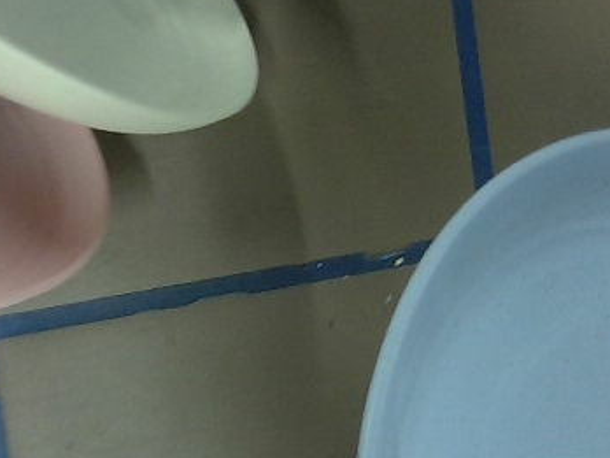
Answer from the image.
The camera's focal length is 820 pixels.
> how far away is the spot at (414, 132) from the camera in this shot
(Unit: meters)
0.374 meters
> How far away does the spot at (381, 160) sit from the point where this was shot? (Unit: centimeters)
37.3 centimeters
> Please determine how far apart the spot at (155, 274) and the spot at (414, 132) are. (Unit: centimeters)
13.3 centimeters
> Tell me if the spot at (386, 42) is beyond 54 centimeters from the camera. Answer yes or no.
no
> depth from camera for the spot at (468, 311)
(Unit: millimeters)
197 millimeters
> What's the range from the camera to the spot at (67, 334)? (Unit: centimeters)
35.9 centimeters
